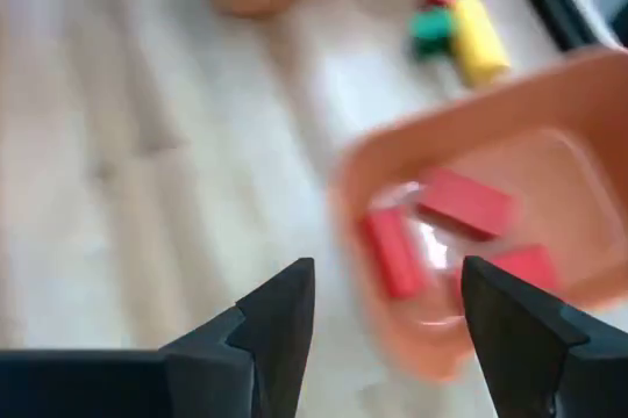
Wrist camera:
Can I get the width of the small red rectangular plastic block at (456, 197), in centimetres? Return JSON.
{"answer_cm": 3.1}
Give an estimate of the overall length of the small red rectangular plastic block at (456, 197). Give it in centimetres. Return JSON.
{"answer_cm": 6.1}
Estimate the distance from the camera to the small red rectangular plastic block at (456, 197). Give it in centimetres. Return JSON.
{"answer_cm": 25.3}
